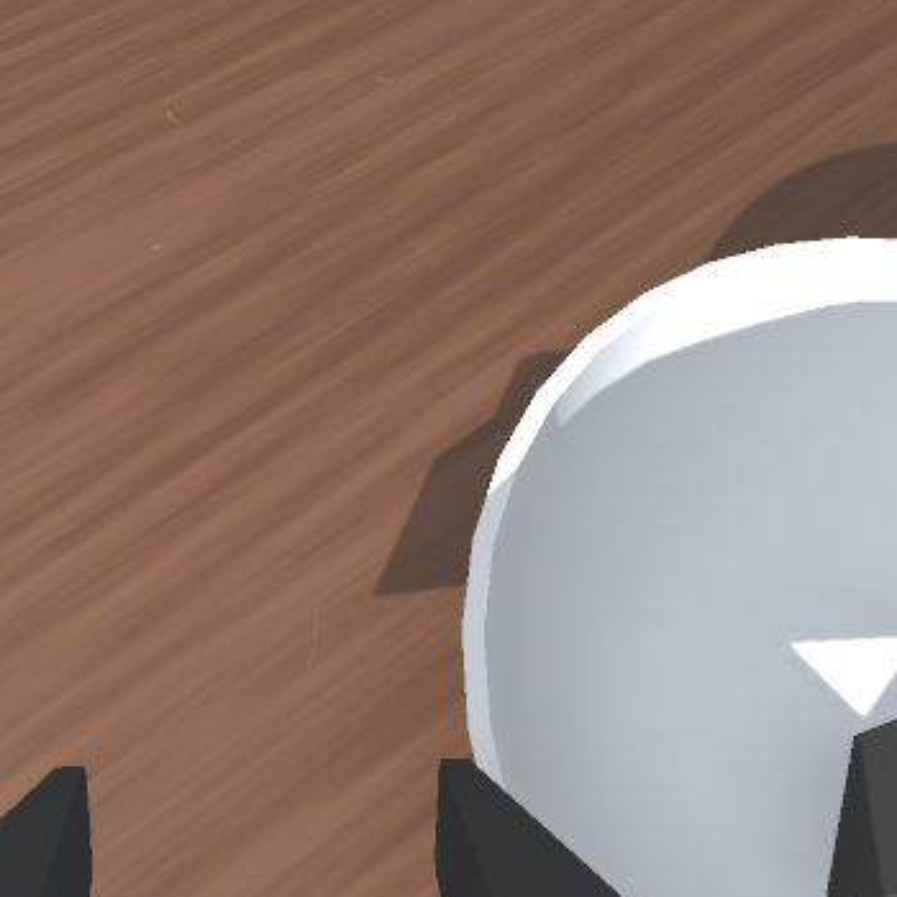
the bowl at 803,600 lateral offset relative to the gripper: right 10 cm
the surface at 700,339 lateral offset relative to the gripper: right 8 cm
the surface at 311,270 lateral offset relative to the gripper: right 1 cm
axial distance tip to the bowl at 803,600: 6 cm
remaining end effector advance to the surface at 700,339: 6 cm
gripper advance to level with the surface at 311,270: 12 cm
